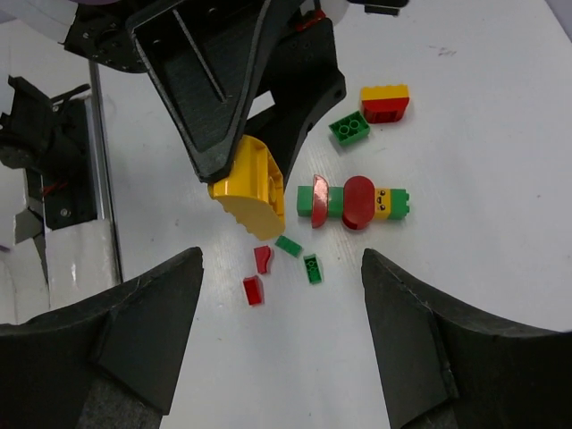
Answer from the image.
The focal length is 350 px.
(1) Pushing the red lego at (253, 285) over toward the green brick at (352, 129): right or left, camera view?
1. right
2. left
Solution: 1
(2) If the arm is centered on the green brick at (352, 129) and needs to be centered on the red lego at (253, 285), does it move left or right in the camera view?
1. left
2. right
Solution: 1
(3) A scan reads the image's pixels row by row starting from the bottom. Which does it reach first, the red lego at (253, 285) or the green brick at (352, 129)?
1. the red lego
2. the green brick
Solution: 1
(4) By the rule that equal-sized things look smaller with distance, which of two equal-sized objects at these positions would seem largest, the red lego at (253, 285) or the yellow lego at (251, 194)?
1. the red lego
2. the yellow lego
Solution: 2
